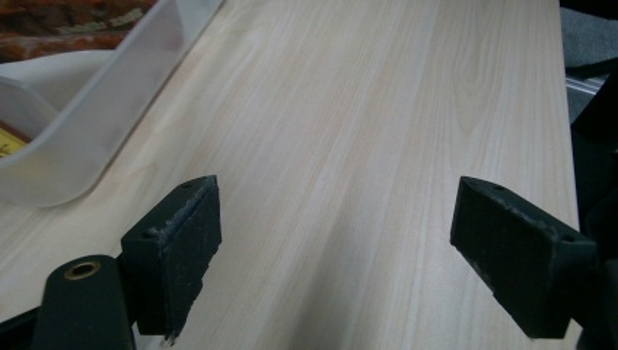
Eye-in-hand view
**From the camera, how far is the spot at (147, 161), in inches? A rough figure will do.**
about 7 inches

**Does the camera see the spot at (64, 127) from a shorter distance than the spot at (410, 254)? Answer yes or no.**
yes

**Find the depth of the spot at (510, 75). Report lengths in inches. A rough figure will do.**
about 9 inches

